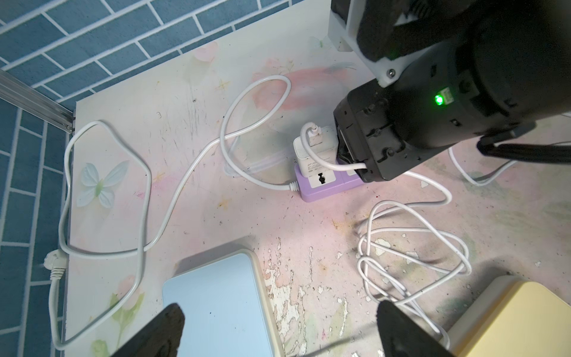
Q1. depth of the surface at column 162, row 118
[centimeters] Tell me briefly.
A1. Somewhere near 38.2 centimeters.

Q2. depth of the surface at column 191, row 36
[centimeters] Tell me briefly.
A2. Somewhere near 40.1 centimeters.

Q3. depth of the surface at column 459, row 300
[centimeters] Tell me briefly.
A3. Somewhere near 22.9 centimeters.

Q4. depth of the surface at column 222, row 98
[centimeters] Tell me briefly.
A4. Somewhere near 36.9 centimeters.

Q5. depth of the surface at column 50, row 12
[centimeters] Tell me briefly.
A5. Somewhere near 31.6 centimeters.

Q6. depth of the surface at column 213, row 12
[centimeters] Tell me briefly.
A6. Somewhere near 38.3 centimeters.

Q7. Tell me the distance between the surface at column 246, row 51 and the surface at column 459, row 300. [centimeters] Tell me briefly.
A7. Roughly 49.2 centimeters in a straight line.

